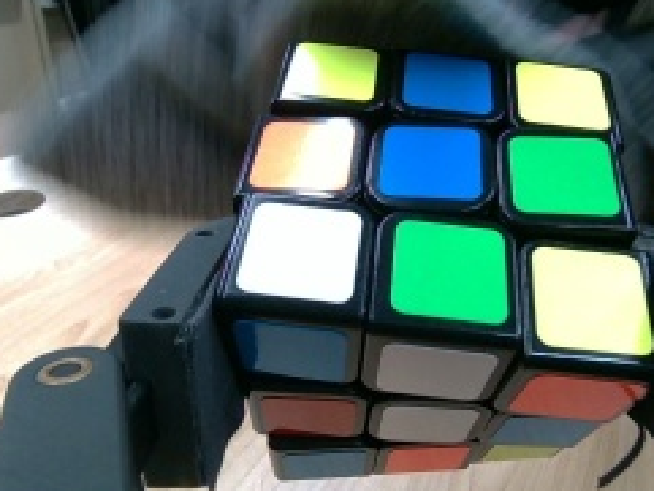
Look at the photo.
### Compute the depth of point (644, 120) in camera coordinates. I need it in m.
0.135 m.

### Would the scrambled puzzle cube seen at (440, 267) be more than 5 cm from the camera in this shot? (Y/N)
Y.

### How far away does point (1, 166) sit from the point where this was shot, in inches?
20.4 in.

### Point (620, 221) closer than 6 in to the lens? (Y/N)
Y.

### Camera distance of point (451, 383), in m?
0.082 m.

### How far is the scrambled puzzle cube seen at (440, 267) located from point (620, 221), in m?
0.029 m.

